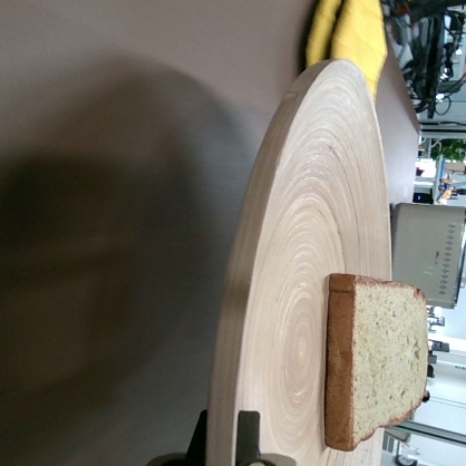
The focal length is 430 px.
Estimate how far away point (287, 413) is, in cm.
22.6
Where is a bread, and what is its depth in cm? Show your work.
Pixel: (376, 381)
Edge pixels: (374, 429), (379, 281)
Span in pixels = sqrt((379 - 374)^2 + (429 - 281)^2) = 148 px
Real span: about 10.4 cm
Distance = focal length * real span / span in pixels = 430 * 10.4 / 148 = 30.2 cm
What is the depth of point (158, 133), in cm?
20.4
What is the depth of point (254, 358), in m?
0.185
